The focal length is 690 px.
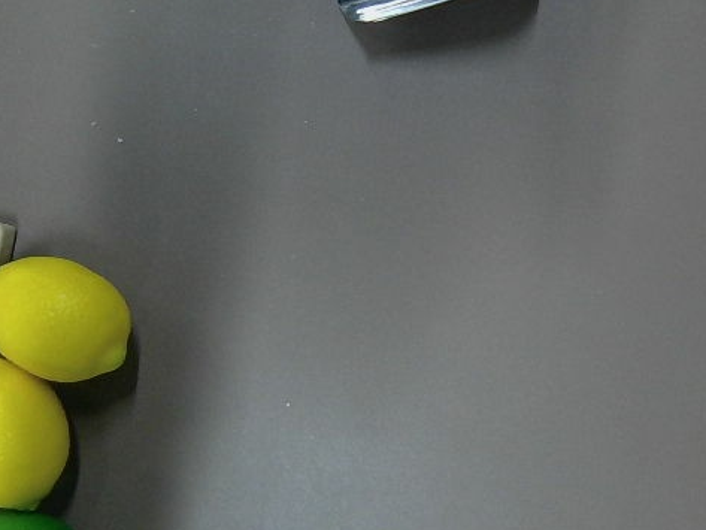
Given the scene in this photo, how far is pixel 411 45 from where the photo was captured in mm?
447

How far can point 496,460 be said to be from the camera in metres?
0.436

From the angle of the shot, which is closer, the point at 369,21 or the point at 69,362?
the point at 69,362

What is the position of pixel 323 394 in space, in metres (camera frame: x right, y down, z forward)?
(-0.019, 0.083, 0.442)

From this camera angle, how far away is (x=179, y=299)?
44.7 centimetres

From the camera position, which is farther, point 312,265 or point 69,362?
point 312,265

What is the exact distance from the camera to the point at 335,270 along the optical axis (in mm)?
444

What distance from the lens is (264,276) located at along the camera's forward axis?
446 mm

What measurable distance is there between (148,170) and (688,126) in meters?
0.351

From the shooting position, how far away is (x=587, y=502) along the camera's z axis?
433 millimetres

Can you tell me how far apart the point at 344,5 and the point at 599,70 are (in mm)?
170

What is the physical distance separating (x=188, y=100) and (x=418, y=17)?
15.8cm

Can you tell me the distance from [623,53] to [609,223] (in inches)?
4.41

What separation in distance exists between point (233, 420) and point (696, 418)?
0.978ft

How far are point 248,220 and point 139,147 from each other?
8.3 cm

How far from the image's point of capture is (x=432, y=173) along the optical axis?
0.444m

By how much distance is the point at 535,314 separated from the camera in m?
0.438

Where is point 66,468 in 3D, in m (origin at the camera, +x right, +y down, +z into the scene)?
(-0.180, 0.128, 0.446)

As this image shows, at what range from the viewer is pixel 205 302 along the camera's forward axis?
44.7 centimetres

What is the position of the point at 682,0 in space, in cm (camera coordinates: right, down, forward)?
(21.7, -17.4, 44.1)
